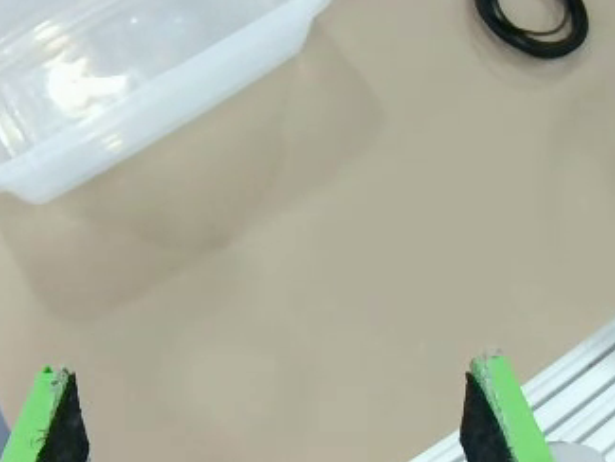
Question: For this image, determine the depth of point (415, 142). In meters, please.
Answer: ~0.594m.

Question: Report the point-to-point distance between point (504, 266) and point (360, 248). In meters, please.
Answer: ~0.124m.

Question: Please estimate how far point (209, 389) lies from point (415, 142). In meters, please.
Answer: ~0.272m.

Question: Estimate how far from the lens point (504, 266) is. In meters, please.
Answer: ~0.567m.

